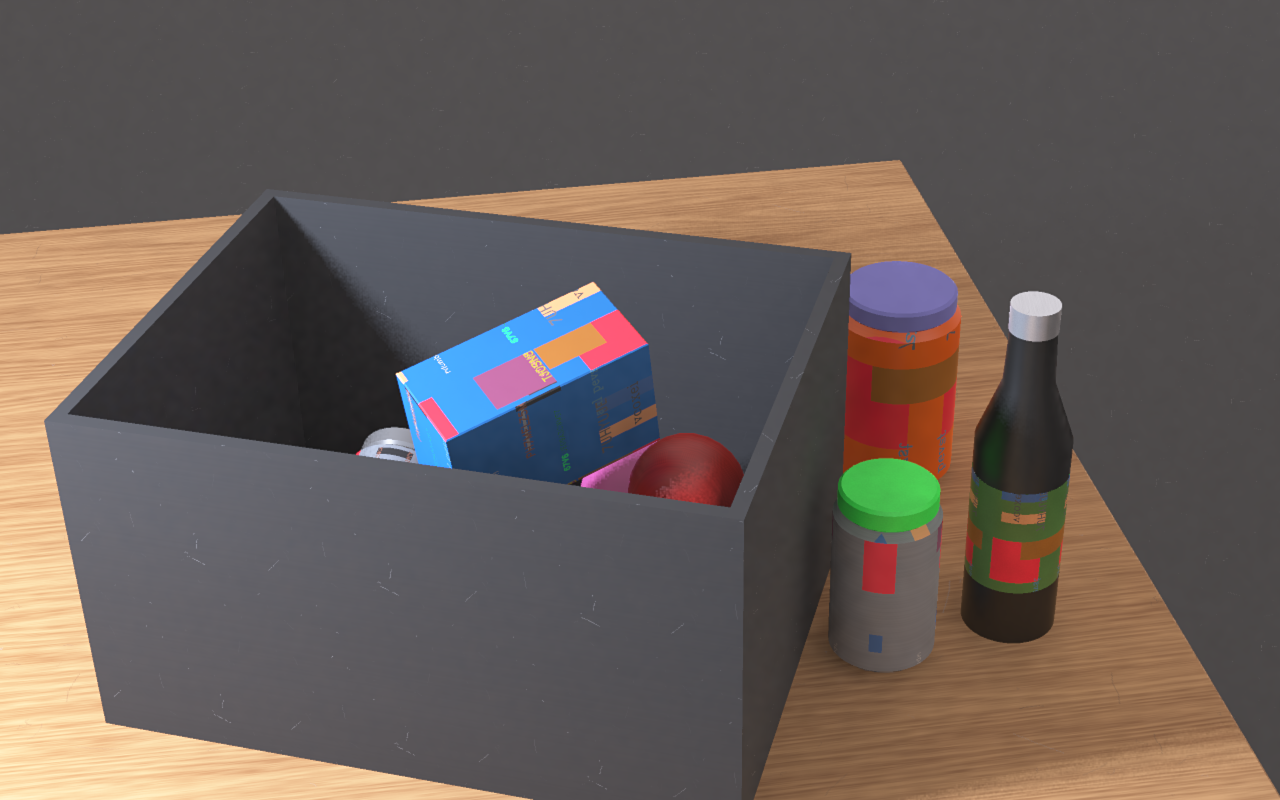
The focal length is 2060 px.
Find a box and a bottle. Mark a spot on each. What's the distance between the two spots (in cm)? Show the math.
Box: pixel (537, 394), depth ≈ 113.6 cm
Bottle: pixel (1019, 485), depth ≈ 125.1 cm
Offset across the image ≈ 29.2 cm
Depth offset = 125.1 − 113.6 = 11.5 cm
Distance = √(offset across the image² + depth offset²) = √(29.2² + 11.5²) = 31.4 cm
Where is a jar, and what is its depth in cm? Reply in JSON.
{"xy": [901, 365], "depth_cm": 139.8}
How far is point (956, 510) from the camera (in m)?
1.44
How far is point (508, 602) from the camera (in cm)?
112.7
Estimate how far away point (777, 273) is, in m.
1.31
